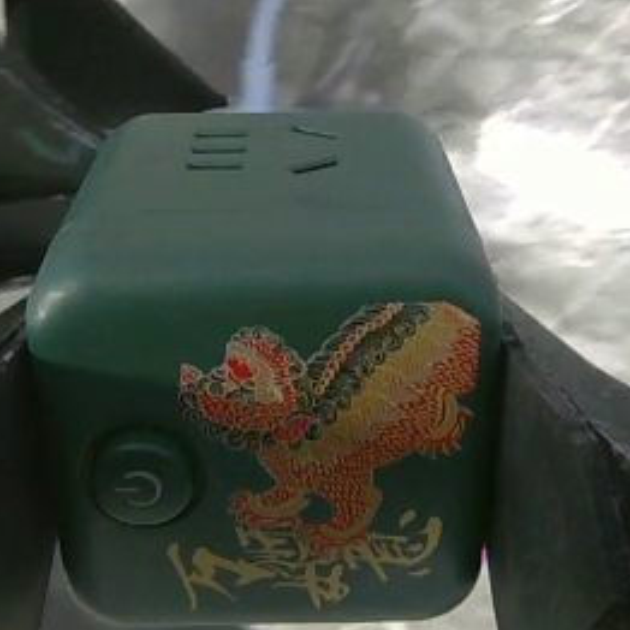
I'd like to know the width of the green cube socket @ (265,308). roughly 53 mm
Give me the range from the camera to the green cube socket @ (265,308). 106 mm from the camera.
